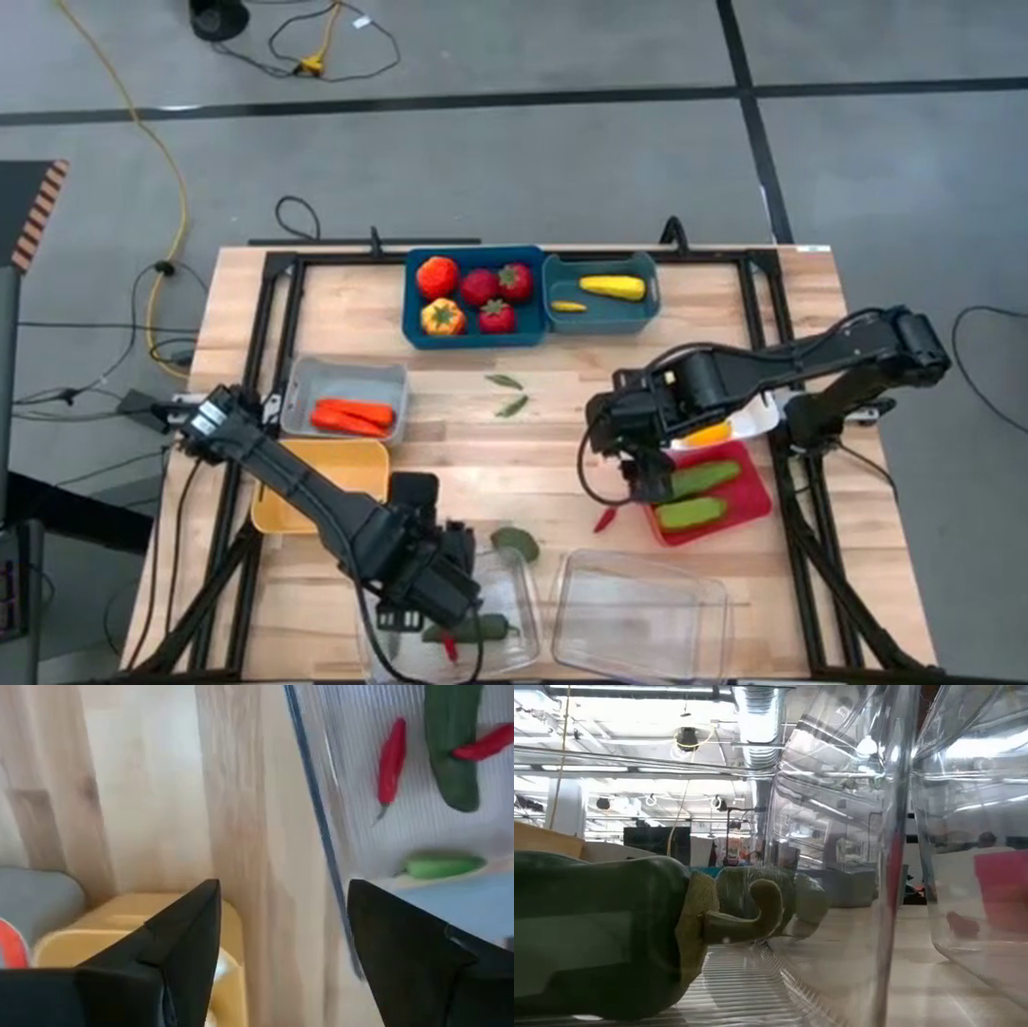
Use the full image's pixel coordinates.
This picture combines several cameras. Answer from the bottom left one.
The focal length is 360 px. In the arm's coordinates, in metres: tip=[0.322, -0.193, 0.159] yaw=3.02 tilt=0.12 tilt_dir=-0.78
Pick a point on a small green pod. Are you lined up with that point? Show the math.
Small green pod: pixel (443, 866)
Where the gripper would land: (288, 801)
Offset right in the image ≈ 0.113 m
Offset up in the image ≈ -0.045 m
Image right, in the arm's axes = (cos(yaw), sin(yaw)) = (cos(3.02), sin(3.02)) = (-0.993, 0.121)
Image up, in the arm's axes = (-sin(yaw), cos(yaw)) = (-0.121, -0.993)
Move = offset right * image right + offset up * image up = 0.113 * (-0.993, 0.121) + (-0.045) * (-0.121, -0.993) = (-0.107, 0.058) m
Target = tip + move = (0.322, -0.193) + (-0.107, 0.058) = (0.215, -0.135) m
Length of the move = sqrt((-0.107)^2 + 0.058^2) = 0.122 m
Lined up (within 0.02 m)? 0.122 >= 0.02, so no
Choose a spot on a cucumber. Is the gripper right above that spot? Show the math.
Cucumber: pixel (453, 711)
Where the gripper would land: (288, 801)
Offset right in the image ≈ 0.094 m
Offset up in the image ≈ 0.061 m
Image right, in the arm's axes = (cos(yaw), sin(yaw)) = (cos(3.02), sin(3.02)) = (-0.993, 0.121)
Image up, in the arm's axes = (-sin(yaw), cos(yaw)) = (-0.121, -0.993)
Move = offset right * image right + offset up * image up = 0.094 * (-0.993, 0.121) + 0.061 * (-0.121, -0.993) = (-0.101, -0.049) m
Target = tip + move = (0.322, -0.193) + (-0.101, -0.049) = (0.221, -0.242) m
Length of the move = sqrt((-0.101)^2 + (-0.049)^2) = 0.112 m
Lined up (within 0.02 m)? 0.112 >= 0.02, so no
